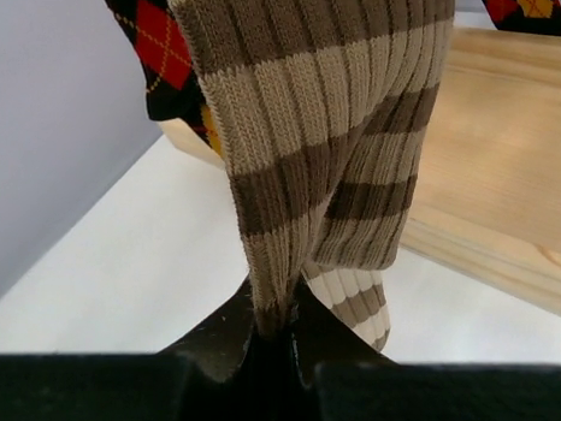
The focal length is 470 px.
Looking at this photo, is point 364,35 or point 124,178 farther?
point 124,178

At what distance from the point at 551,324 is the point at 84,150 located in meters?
0.580

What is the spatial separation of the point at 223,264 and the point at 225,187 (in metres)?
0.106

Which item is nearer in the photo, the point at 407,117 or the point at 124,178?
the point at 407,117

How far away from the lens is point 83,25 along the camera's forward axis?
0.590m

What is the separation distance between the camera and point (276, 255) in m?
0.089

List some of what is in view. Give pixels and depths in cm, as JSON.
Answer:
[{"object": "striped sock", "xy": [324, 90], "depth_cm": 8.4}]

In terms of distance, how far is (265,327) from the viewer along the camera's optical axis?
92 millimetres

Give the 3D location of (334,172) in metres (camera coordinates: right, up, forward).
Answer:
(0.011, 0.008, 0.094)

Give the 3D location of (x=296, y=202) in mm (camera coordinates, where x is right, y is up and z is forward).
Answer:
(3, 1, 88)

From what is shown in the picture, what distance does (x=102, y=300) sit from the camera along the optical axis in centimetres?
49.3

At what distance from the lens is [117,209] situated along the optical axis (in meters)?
0.579

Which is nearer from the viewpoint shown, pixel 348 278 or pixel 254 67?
pixel 254 67

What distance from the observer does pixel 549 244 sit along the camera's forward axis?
0.355m

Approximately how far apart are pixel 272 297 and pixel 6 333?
0.527 meters

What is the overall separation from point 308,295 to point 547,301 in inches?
10.92

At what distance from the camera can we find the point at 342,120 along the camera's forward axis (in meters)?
0.089

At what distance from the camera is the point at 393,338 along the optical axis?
35.8 cm
